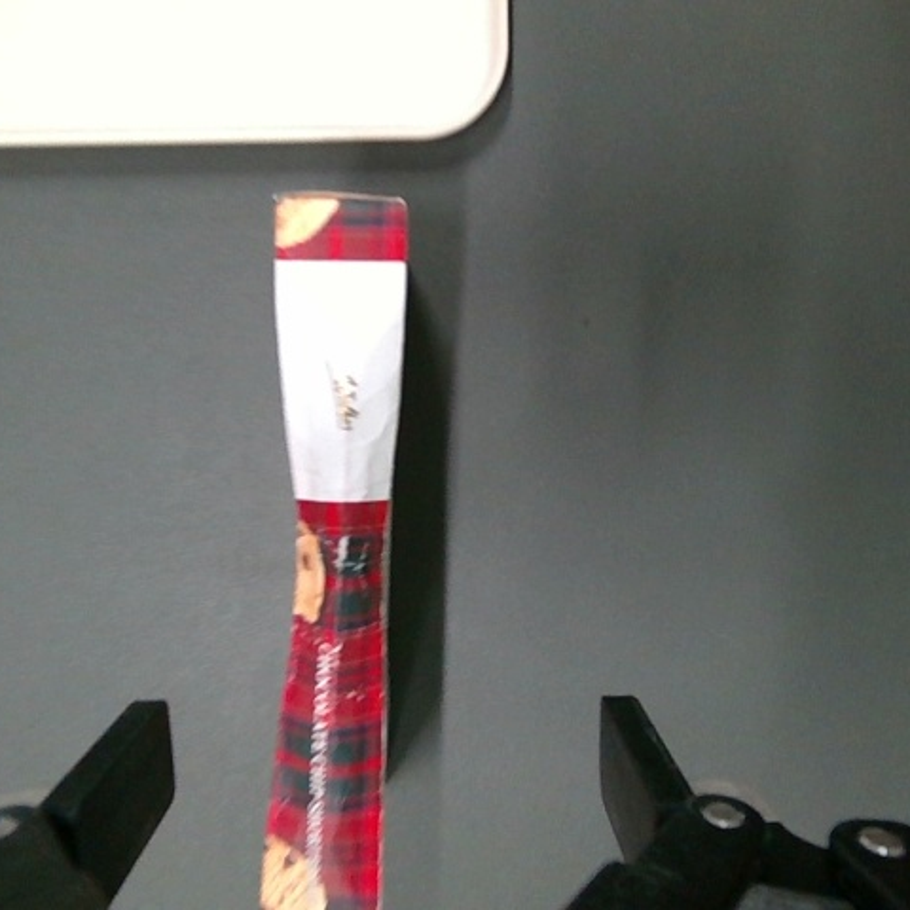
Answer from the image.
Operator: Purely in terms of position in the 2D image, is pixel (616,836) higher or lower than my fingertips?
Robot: In the 2D image, pixel (616,836) appears lower than the fingertips.
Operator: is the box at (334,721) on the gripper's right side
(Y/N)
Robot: N
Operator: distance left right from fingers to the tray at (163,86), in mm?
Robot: 93 mm to the left, approximately.
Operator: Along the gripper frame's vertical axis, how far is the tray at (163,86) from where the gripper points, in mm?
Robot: It's 178 mm up in the gripper's frame.
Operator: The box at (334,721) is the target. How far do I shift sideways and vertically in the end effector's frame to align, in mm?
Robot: Shift 18 mm to the left and 37 mm down.
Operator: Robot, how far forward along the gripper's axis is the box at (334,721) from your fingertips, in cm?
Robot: 5.8 cm from the fingertips.
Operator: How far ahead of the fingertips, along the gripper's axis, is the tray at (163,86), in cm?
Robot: 15.5 cm along the approach axis.
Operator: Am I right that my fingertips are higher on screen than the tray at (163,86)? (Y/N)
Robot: N.
